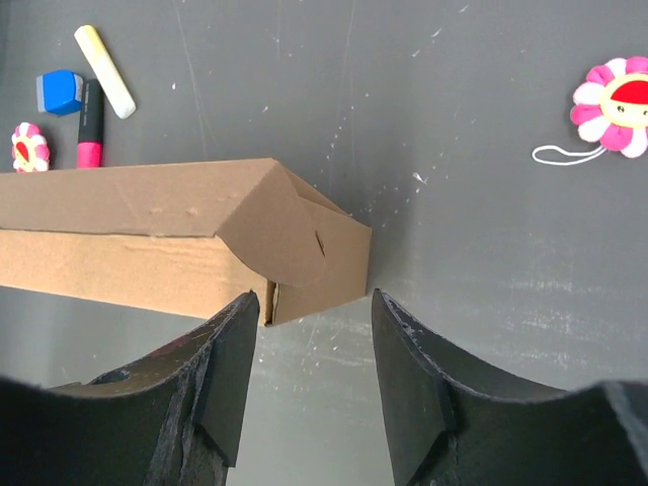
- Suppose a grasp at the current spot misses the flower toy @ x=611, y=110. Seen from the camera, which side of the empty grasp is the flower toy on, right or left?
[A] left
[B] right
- [B] right
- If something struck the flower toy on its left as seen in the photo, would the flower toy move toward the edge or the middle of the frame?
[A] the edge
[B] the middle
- [A] the edge
